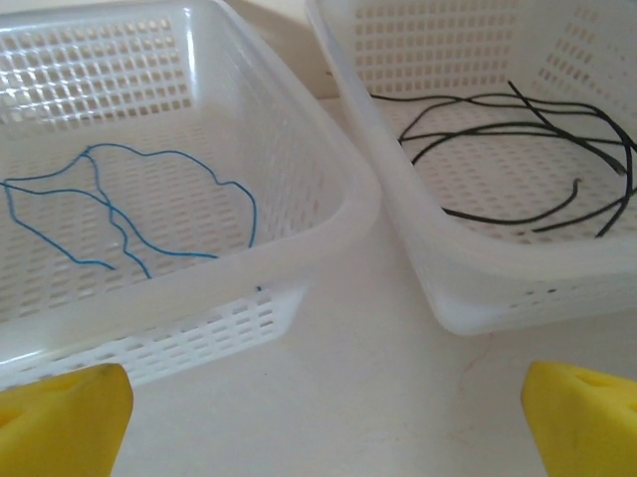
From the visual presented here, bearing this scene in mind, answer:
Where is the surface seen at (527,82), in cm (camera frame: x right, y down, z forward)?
(21.6, -16.1, 40.2)

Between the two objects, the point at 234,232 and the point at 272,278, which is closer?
the point at 272,278

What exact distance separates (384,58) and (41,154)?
0.336m

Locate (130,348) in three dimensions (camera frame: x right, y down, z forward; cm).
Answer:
(-7.0, 4.1, 14.5)

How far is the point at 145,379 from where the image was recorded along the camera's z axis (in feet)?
0.618

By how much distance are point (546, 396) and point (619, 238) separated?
71 mm

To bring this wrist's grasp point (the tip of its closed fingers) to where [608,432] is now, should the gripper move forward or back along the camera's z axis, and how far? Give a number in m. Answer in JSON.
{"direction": "back", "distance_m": 0.026}

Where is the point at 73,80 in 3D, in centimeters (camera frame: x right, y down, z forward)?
(-22.2, -14.2, 34.9)

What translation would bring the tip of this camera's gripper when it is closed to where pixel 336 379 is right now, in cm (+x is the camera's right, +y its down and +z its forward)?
(0.8, 3.8, 10.8)

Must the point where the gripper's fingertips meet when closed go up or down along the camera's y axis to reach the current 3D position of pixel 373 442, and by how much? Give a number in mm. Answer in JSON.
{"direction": "down", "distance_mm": 60}

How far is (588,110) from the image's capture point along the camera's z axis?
0.341m

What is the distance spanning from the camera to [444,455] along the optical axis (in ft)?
0.574

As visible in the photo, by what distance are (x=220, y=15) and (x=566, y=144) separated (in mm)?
323

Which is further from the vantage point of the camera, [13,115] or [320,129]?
[13,115]

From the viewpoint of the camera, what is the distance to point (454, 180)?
312mm

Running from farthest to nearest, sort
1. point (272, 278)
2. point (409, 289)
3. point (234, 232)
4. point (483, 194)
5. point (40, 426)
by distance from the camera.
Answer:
1. point (483, 194)
2. point (234, 232)
3. point (409, 289)
4. point (272, 278)
5. point (40, 426)

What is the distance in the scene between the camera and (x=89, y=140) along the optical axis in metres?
0.365

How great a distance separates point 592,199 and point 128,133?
0.404 meters

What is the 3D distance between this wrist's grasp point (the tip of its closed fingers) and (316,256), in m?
0.044

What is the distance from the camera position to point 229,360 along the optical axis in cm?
21.0

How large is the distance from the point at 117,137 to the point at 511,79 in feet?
1.326

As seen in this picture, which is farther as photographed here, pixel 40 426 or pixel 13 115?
pixel 13 115

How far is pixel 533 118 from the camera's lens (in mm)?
376

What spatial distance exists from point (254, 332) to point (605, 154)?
1.030 feet

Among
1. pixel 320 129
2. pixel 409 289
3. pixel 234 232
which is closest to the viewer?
pixel 320 129

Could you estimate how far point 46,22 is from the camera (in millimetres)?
324

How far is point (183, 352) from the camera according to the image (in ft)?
0.558
